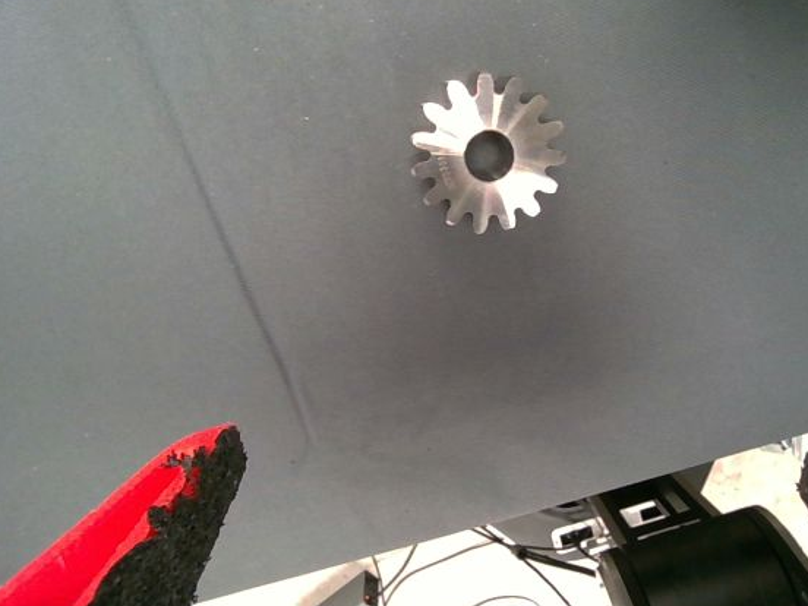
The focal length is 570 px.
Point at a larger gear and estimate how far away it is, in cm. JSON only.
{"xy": [489, 155], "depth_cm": 19.2}
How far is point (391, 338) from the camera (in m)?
0.244
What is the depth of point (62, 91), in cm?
19.5
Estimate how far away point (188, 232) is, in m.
0.217
